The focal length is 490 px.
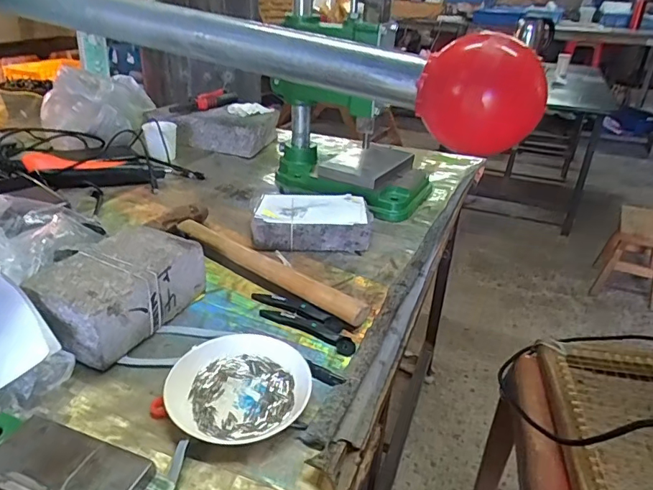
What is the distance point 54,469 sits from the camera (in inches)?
11.72

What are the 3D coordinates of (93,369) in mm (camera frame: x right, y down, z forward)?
(-207, 111, 433)

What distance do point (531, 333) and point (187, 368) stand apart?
3.653ft

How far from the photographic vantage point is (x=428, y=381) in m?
1.145

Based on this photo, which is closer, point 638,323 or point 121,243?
point 121,243

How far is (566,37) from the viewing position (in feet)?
6.540

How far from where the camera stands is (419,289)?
569mm

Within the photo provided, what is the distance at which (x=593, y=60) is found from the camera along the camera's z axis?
2269 millimetres

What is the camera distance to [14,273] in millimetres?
432

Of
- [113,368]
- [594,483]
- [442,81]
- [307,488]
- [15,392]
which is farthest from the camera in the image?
[594,483]

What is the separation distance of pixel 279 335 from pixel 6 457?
0.795 feet

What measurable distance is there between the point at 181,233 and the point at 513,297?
42.95 inches

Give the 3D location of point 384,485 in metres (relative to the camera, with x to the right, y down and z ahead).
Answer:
(0.099, 0.410, 0.832)

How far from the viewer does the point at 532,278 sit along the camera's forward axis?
58.67 inches

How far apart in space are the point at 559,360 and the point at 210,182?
587 millimetres

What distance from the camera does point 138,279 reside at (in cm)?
45.7

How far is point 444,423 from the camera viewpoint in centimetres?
105.6

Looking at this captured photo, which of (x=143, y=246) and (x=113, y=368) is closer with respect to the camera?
(x=113, y=368)

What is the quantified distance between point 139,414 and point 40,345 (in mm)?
98

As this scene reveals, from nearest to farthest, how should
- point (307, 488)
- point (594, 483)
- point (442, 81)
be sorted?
1. point (442, 81)
2. point (307, 488)
3. point (594, 483)

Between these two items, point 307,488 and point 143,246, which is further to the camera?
point 143,246

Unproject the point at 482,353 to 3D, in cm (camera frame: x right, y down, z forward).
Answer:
(39.7, 27.6, 124.3)

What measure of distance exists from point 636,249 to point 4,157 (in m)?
1.492
